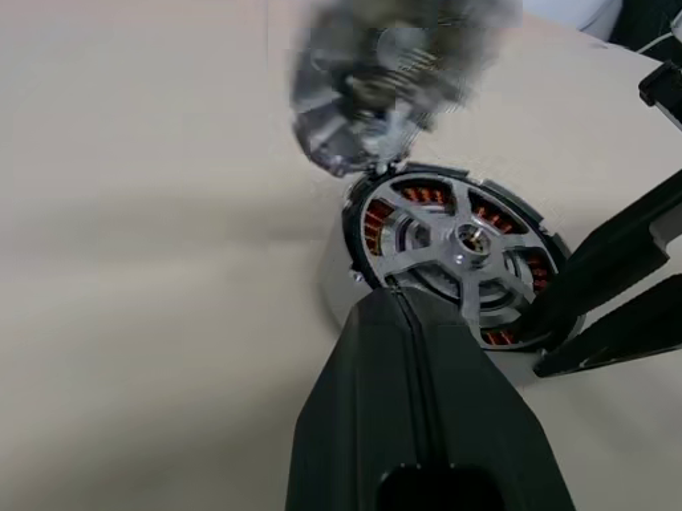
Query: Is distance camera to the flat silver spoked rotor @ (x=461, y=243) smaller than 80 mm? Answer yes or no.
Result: no
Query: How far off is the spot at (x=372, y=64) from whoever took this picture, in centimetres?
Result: 14.8 cm.
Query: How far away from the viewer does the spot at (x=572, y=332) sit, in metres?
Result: Roughly 0.174 m from the viewpoint.
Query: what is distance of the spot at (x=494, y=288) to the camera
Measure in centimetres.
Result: That's 18.2 cm.
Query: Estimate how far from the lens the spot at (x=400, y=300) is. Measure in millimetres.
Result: The spot at (x=400, y=300) sits about 89 mm away.
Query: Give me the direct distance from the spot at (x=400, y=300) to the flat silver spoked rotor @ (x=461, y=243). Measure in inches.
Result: About 4.0 in apart.
